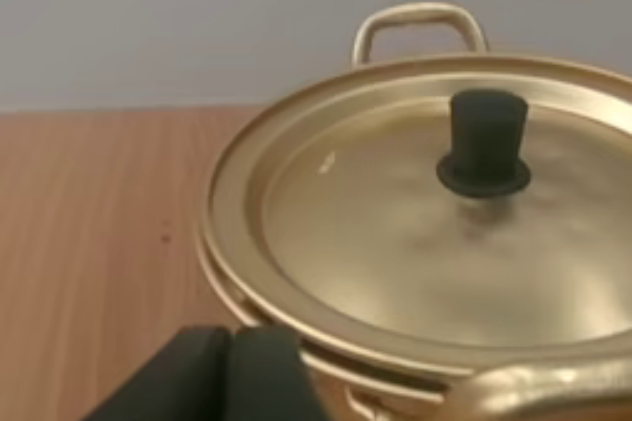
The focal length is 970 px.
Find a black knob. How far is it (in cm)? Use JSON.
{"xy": [479, 167], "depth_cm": 28.3}
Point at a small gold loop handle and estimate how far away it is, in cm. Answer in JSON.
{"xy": [410, 13], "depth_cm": 36.7}
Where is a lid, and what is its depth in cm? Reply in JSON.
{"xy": [452, 216], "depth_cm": 27.5}
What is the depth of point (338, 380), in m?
0.235
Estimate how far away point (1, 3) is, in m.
0.463
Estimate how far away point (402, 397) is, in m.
0.226
